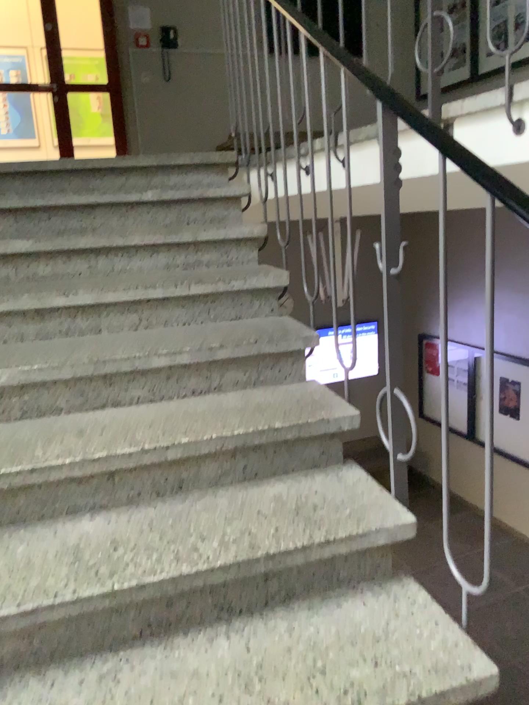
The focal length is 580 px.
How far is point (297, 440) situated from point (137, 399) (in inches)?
19.5

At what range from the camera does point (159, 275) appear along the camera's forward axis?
208 centimetres

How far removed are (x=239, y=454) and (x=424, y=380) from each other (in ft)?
1.74

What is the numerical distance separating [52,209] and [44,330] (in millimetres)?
760

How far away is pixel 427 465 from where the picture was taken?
1395 millimetres

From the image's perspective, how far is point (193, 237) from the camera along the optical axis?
7.63 ft

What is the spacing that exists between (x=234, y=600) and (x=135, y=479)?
0.40m

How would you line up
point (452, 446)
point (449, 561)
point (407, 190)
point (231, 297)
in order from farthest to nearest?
point (231, 297), point (407, 190), point (449, 561), point (452, 446)

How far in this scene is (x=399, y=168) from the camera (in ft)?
4.78

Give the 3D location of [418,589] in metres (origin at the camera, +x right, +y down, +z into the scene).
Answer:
(0.35, 0.55, 1.31)

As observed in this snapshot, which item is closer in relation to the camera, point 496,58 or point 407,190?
point 407,190

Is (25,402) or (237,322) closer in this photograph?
(25,402)

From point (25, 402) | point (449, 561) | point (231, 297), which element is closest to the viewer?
point (449, 561)

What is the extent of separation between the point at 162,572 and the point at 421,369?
27.6 inches

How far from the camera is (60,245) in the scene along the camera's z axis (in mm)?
2152

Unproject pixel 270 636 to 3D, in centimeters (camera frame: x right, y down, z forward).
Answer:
(1, 60, 121)

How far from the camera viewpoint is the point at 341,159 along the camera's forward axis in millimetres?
2271

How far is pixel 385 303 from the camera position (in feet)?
4.48

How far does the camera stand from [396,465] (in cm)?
142

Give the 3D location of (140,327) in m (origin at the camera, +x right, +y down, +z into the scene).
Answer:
(-0.40, -0.05, 1.89)

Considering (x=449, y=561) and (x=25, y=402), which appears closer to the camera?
(x=449, y=561)

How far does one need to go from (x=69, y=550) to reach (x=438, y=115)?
5.47ft

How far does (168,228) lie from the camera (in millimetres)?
2371
